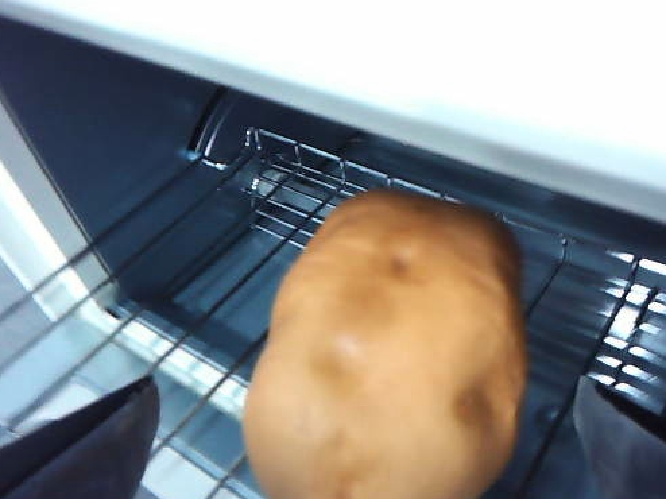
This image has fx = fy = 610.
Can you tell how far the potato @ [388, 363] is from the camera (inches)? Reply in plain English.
From the lens, the potato @ [388, 363] is about 4.7 inches away.
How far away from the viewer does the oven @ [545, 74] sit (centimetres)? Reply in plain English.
The oven @ [545, 74] lies at roughly 7.4 centimetres from the camera.
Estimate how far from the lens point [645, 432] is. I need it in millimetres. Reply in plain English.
Along the camera's viewing axis, point [645, 432] is 80 millimetres out.
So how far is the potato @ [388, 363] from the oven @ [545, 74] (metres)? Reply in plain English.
Going straight from the potato @ [388, 363] to the oven @ [545, 74] covers 0.064 metres.
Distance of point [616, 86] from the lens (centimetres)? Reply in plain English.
The distance from the camera to point [616, 86] is 7.0 centimetres.
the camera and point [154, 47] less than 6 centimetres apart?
No
